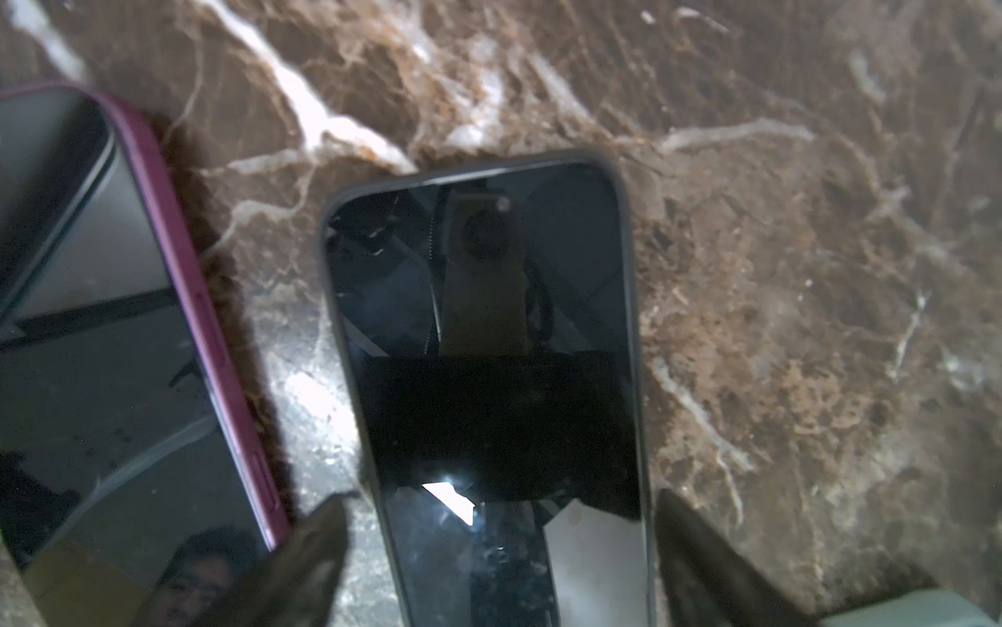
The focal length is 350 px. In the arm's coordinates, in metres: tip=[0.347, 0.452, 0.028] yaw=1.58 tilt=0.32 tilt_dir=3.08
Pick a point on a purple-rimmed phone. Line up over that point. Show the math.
Purple-rimmed phone: pixel (97, 324)
Going straight down, the gripper lands at: (497, 502)
Error right in the image ≈ -0.097 m
Error up in the image ≈ 0.049 m
Image right, in the arm's axes = (cos(yaw), sin(yaw)) = (cos(1.58), sin(1.58)) = (-0.009, 1.000)
Image up, in the arm's axes = (-sin(yaw), cos(yaw)) = (-1.000, -0.009)
Move = error right * image right + error up * image up = -0.097 * (-0.009, 1.000) + 0.049 * (-1.000, -0.009) = (-0.048, -0.097) m
Target = tip + move = (0.347, 0.452) + (-0.048, -0.097) = (0.299, 0.355) m
Length of the move = sqrt((-0.048)^2 + (-0.097)^2) = 0.108 m
Lined up already (within 0.02 m)? 0.108 >= 0.02, so no
